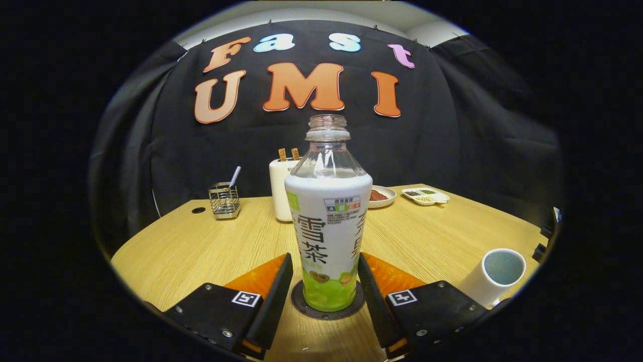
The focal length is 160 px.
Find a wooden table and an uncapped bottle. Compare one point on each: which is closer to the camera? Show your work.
Wooden table: pixel (200, 251), depth ≈ 23.0 cm
Uncapped bottle: pixel (329, 221), depth ≈ 9.4 cm
Depths: 9.4 < 23.0
Closer: uncapped bottle
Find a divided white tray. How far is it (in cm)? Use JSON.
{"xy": [425, 196], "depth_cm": 49.0}
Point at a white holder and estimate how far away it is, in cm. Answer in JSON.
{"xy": [279, 193], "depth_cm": 35.9}
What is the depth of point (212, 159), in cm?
58.5
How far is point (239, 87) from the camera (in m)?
0.514
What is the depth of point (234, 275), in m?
0.189
